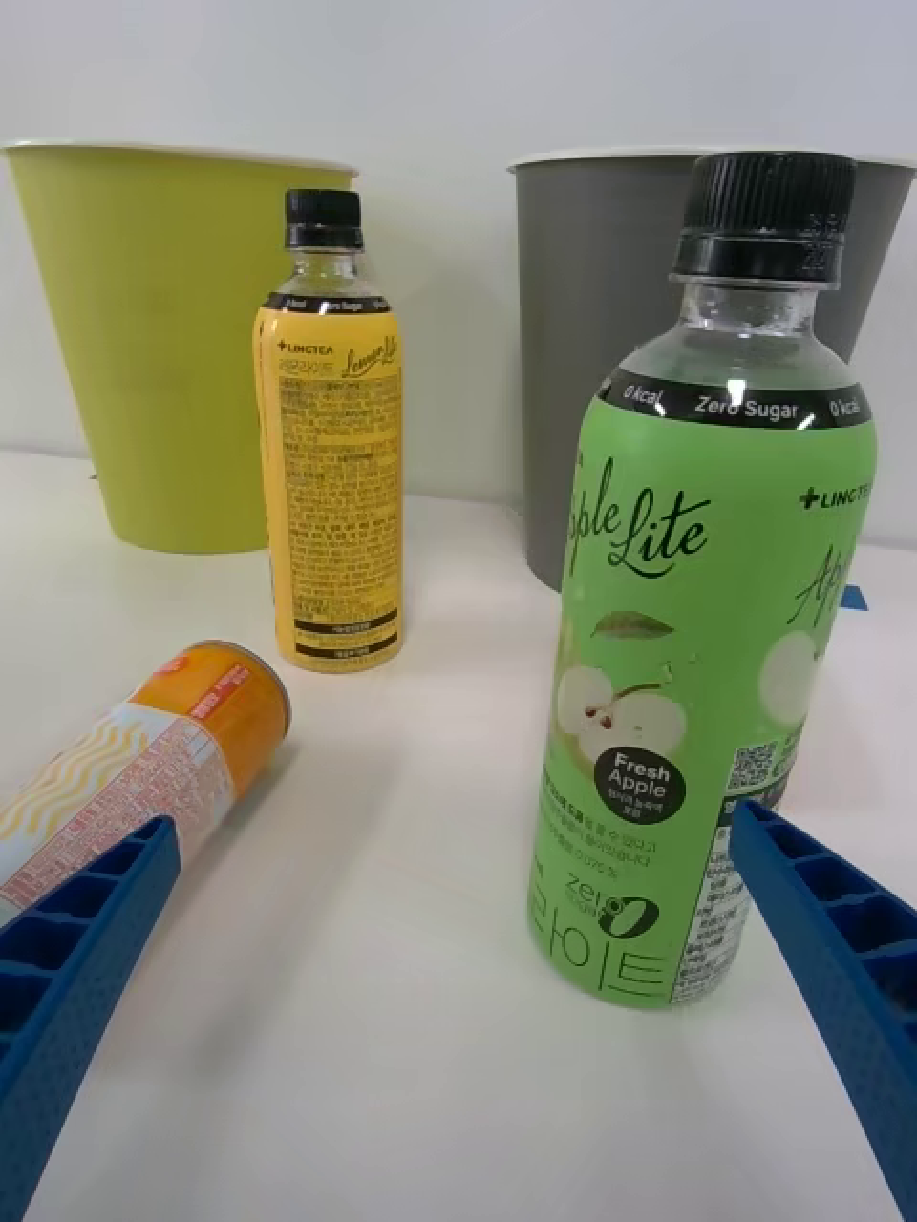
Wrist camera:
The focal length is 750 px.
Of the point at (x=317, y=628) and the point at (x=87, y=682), the point at (x=87, y=682) is lower.
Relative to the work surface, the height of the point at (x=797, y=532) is 14.4 cm.
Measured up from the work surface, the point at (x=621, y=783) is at 8.0 cm.
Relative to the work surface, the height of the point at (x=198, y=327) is 14.2 cm.
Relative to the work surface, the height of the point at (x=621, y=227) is 19.9 cm.
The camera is 19.3 cm above the work surface.
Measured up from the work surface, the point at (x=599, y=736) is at 9.0 cm.
